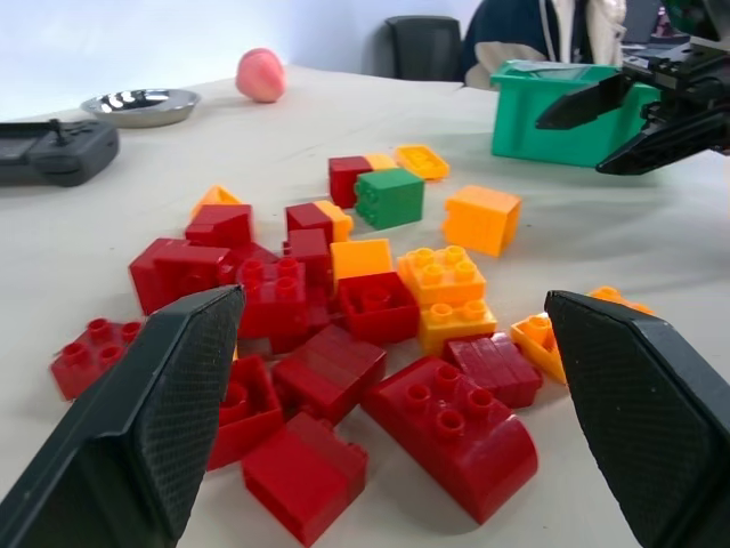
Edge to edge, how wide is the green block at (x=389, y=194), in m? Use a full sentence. The green block at (x=389, y=194) has a width of 0.050m.
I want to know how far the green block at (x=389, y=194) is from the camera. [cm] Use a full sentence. From the lens, the green block at (x=389, y=194) is about 32.0cm away.
